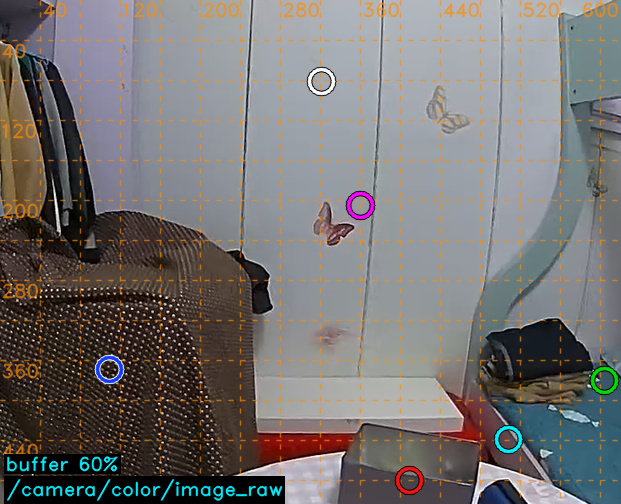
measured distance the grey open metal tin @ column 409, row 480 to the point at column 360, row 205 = 117cm
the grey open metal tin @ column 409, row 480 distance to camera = 47cm
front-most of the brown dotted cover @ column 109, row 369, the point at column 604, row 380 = the brown dotted cover @ column 109, row 369
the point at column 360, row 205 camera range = 159cm
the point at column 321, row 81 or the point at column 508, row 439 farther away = the point at column 321, row 81
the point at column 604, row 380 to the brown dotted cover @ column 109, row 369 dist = 155cm
